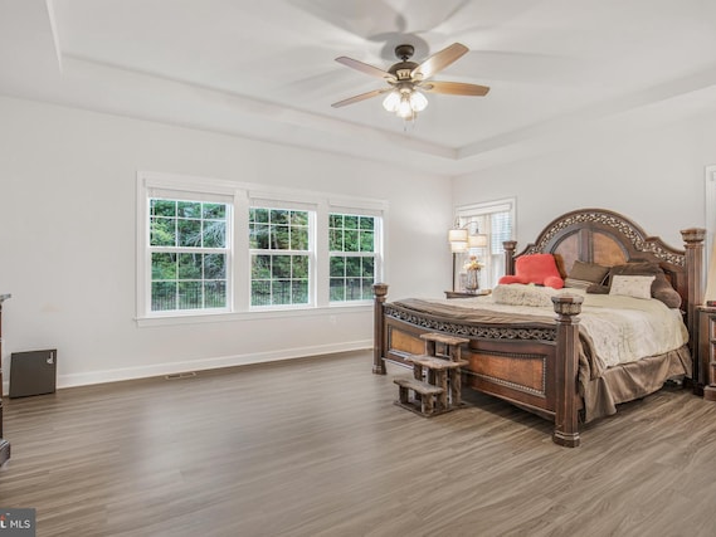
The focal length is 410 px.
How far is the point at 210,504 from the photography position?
2.04m

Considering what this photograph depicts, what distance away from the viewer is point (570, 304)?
2.66 m

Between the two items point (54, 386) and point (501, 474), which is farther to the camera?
point (54, 386)

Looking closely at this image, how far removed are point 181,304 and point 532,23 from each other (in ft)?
13.7

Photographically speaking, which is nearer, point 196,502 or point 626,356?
point 196,502

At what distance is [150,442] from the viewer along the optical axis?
276 cm

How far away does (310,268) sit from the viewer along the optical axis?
549 centimetres

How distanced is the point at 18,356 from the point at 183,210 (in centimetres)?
203

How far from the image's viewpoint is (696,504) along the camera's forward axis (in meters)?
2.08

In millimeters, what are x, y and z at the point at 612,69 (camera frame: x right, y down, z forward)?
(2126, -1664, 3496)

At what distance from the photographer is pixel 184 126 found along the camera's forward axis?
14.7ft

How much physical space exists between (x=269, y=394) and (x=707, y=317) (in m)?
3.90

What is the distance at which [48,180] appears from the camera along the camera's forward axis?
384cm

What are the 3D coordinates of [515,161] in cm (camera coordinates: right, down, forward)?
(222, -151, 588)

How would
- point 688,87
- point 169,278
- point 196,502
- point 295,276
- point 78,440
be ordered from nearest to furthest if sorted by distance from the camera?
point 196,502, point 78,440, point 688,87, point 169,278, point 295,276

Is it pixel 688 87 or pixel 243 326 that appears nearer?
pixel 688 87

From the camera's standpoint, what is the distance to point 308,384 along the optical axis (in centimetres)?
409

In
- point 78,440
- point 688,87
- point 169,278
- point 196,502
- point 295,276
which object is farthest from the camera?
point 295,276

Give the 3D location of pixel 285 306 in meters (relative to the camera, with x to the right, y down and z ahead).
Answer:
(-0.94, 0.48, 5.27)

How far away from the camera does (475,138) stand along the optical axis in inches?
212

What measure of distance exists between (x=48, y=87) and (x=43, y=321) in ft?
6.87

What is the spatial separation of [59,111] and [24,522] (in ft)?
11.9

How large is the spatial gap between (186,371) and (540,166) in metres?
5.11
